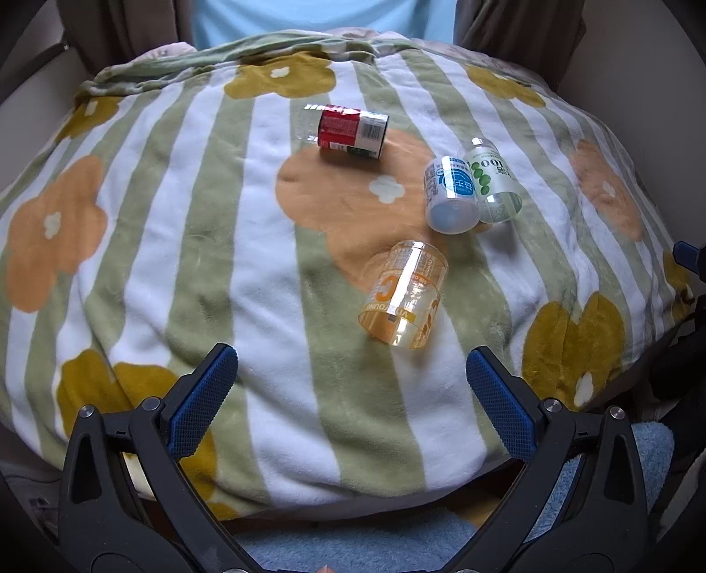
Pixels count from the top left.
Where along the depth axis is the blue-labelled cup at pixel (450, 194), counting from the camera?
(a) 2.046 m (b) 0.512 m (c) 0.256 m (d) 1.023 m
c

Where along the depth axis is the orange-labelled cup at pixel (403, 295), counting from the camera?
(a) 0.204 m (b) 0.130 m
a

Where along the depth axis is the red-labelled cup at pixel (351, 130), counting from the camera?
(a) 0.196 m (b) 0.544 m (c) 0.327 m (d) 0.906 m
c

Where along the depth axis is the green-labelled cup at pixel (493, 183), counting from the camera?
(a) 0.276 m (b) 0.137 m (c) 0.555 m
a

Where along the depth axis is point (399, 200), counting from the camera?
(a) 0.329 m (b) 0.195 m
a

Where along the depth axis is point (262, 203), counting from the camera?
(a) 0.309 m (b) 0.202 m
a

